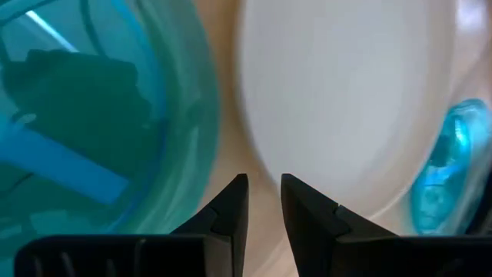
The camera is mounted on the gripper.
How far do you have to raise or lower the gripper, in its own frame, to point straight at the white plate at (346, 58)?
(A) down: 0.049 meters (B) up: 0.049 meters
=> B
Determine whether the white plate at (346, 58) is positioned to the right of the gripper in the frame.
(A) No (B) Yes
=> B
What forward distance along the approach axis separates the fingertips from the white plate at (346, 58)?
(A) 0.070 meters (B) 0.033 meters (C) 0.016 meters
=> A
